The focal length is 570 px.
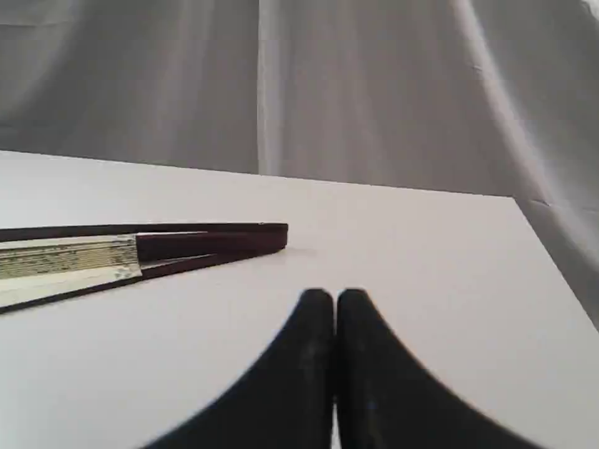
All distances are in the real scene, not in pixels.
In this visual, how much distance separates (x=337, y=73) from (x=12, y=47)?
0.834m

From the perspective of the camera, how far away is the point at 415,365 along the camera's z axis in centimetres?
8.5

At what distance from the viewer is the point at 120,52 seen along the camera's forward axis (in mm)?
1449

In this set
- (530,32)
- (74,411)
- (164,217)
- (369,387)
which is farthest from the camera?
(530,32)

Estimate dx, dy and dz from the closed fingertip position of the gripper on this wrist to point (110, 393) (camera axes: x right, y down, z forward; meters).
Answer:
(-0.128, 0.085, 0.258)

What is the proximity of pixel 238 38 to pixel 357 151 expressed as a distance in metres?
0.411

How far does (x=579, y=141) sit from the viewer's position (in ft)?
4.532

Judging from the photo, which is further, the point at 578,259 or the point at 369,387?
the point at 578,259

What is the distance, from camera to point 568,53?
1299mm

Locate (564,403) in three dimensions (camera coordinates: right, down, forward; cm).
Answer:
(18.4, 12.4, 39.3)

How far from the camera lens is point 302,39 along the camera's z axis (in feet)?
4.452

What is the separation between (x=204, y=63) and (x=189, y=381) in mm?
1167

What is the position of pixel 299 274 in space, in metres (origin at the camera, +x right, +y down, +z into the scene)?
(0.000, 0.045, 0.509)

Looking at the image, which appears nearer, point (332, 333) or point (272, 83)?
point (332, 333)

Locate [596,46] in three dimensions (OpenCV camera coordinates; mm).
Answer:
(701, -420, 1286)

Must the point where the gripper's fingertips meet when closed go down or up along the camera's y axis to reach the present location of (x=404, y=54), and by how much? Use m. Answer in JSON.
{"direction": "up", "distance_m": 0.435}

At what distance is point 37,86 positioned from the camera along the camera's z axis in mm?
1511

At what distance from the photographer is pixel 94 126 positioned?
1538mm

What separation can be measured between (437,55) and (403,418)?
4.504 ft

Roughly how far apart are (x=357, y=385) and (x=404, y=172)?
1.415 meters

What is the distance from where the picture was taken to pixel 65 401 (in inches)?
14.66

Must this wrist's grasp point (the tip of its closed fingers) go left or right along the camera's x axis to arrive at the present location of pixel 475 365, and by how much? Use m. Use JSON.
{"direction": "right", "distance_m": 0.124}

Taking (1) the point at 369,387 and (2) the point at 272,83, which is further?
(2) the point at 272,83

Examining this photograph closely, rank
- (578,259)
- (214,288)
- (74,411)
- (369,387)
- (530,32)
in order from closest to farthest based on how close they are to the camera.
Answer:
(369,387)
(74,411)
(214,288)
(530,32)
(578,259)

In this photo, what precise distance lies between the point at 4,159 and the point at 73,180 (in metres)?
0.103

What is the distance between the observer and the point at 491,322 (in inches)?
18.44

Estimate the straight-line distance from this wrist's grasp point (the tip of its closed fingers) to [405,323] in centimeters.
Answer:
35.0
